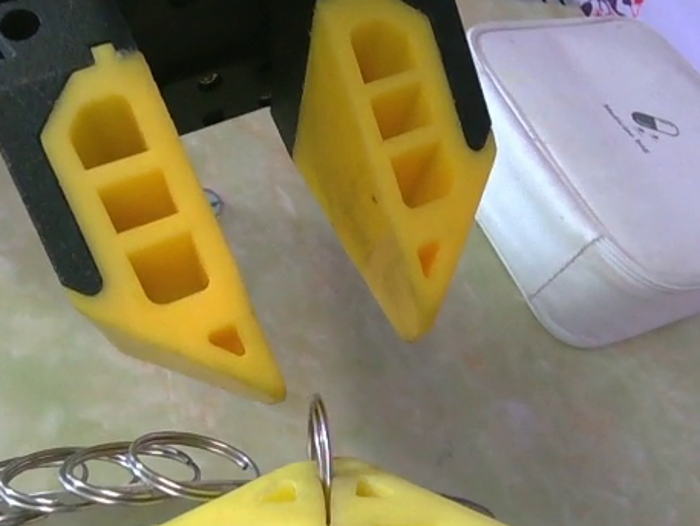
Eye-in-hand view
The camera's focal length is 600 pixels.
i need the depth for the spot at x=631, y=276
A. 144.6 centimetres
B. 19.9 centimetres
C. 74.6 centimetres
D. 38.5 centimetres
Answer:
D
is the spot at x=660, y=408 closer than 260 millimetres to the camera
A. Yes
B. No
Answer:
B
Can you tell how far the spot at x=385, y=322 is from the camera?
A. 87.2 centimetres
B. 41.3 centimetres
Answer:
B
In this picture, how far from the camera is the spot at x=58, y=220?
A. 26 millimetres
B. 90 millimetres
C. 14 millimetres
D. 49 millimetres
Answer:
B
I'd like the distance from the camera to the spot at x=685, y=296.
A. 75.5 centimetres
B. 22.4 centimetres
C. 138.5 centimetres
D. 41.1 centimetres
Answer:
D
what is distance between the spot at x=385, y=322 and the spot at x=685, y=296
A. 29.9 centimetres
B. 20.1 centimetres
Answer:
B
